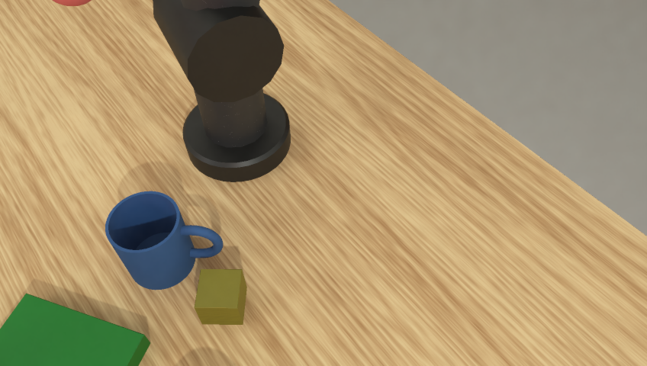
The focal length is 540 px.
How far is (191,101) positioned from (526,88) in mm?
1246

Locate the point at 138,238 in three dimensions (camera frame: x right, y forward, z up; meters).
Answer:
(-0.198, 0.574, -0.059)

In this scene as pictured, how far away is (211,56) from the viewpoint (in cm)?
49.0

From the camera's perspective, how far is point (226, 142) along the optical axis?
0.615m

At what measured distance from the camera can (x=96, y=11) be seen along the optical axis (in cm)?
83.9

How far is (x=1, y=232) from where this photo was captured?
1.955 feet

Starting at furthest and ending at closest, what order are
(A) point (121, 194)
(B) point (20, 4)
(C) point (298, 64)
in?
(B) point (20, 4)
(C) point (298, 64)
(A) point (121, 194)

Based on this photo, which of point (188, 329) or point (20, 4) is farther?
point (20, 4)

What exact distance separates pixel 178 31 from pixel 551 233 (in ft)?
1.450

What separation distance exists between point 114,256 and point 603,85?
1587mm

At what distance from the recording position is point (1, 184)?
63.7 cm

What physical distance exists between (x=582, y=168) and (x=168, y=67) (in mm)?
1172

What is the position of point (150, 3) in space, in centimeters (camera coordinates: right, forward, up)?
(-27.5, 85.1, 28.5)

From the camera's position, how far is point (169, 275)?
538 millimetres

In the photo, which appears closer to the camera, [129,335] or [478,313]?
[129,335]

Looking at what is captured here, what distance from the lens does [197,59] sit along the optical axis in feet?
1.587

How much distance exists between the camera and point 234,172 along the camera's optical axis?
61.7 cm

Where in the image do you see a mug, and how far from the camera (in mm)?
(149, 229), 577 mm

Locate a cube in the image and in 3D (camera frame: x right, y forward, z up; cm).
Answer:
(221, 296), at (-9.6, 50.4, -10.7)
